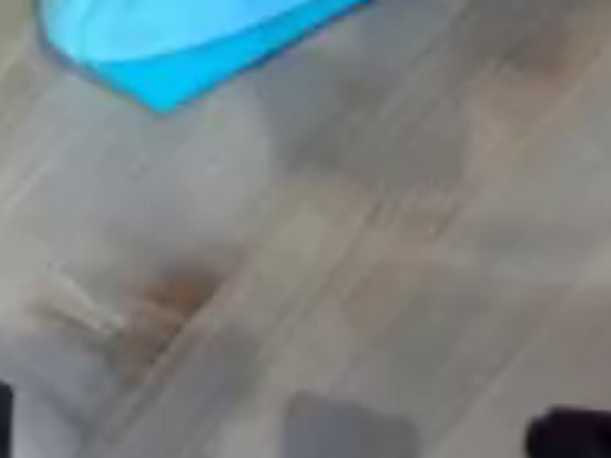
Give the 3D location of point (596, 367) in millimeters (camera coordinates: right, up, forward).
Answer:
(96, -49, 431)

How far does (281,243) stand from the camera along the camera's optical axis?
0.414 metres

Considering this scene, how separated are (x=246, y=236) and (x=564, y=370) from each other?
0.385ft

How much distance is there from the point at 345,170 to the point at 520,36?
79mm

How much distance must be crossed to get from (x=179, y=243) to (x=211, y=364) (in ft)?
0.142

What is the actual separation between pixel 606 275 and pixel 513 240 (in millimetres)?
34

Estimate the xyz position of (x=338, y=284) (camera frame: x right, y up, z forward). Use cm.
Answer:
(1.1, -1.9, 41.5)

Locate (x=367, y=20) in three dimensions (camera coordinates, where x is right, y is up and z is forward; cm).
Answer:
(1.9, 7.3, 43.9)

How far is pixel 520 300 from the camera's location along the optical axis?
429 mm

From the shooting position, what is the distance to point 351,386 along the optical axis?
1.341ft

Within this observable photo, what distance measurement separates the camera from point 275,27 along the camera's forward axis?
0.408 metres

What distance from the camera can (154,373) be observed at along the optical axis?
39.4 cm

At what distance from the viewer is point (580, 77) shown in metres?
0.452

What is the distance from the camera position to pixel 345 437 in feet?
1.327

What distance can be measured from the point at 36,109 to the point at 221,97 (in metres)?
0.065

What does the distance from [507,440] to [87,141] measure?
0.176 metres

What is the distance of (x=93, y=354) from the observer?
390 millimetres

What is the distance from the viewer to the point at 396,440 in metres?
0.408
